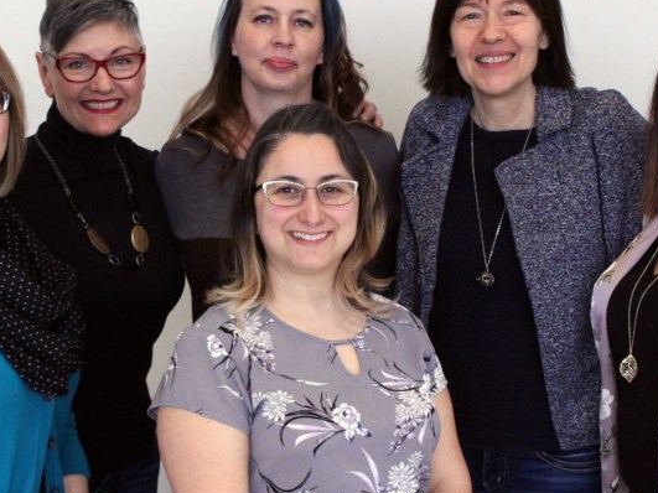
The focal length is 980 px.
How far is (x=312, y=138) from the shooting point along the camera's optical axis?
1.78m

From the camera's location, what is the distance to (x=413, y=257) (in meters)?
2.21

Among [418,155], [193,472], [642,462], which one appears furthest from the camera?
[418,155]

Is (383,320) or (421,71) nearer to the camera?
(383,320)

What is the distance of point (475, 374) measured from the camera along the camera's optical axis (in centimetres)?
211

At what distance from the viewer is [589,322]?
2.08m

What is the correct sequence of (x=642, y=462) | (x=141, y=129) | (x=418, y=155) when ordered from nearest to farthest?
(x=642, y=462), (x=418, y=155), (x=141, y=129)

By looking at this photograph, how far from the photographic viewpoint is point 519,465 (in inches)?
83.2

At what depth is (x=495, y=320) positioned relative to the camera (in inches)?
82.7

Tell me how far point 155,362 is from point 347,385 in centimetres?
178

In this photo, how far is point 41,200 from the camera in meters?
2.11

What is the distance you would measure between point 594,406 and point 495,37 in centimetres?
82

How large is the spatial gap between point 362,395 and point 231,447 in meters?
0.24

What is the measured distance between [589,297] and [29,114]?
2027 mm

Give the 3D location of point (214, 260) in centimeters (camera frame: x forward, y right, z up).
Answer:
(223, -26, -3)

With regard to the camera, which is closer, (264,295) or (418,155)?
(264,295)

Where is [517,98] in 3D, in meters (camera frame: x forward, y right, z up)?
(2.17, 0.42, 0.33)

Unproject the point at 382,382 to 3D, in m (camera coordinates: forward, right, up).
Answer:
(1.69, 0.09, -0.23)

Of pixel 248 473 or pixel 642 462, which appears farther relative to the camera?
pixel 642 462

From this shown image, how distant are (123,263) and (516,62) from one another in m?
0.95

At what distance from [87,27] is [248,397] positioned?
3.19 ft

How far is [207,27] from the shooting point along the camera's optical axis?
3169 mm

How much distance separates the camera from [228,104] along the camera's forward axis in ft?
7.87
